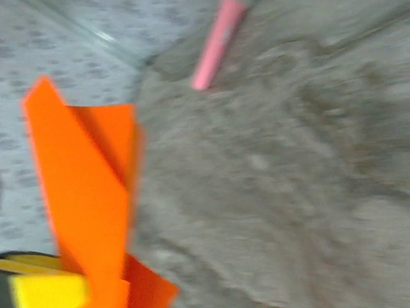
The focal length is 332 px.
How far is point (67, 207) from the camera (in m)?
0.194
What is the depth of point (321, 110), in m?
0.330
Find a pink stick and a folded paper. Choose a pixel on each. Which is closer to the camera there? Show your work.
Pink stick: pixel (218, 41), depth ≈ 49.4 cm
Folded paper: pixel (88, 219), depth ≈ 18.8 cm
Comparison: 18.8 < 49.4
Closer: folded paper
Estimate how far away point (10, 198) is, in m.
0.686
